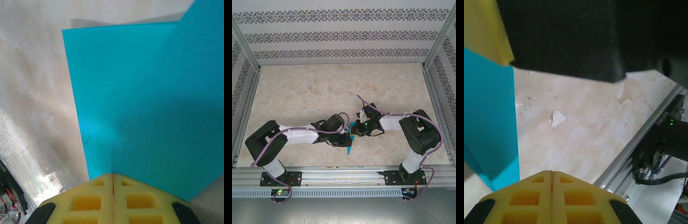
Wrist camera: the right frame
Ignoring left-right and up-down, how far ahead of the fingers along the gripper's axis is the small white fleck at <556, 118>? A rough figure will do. 5 cm.
